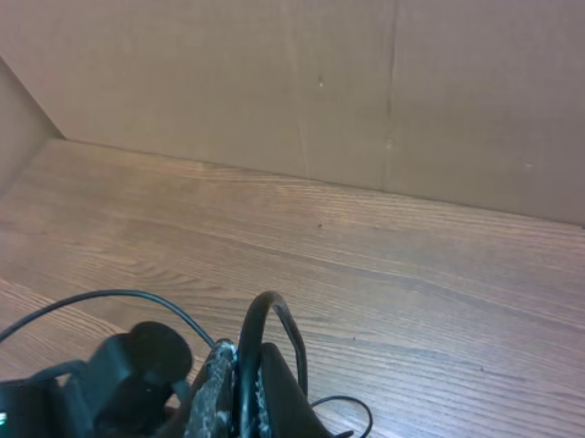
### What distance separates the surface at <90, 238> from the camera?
79 centimeters

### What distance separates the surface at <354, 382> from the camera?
56 centimeters

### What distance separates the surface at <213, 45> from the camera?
59 centimeters

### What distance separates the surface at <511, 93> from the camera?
51 centimeters

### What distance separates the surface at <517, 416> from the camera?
51 centimeters

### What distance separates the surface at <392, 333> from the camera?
59 centimeters

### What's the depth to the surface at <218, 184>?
81 centimeters

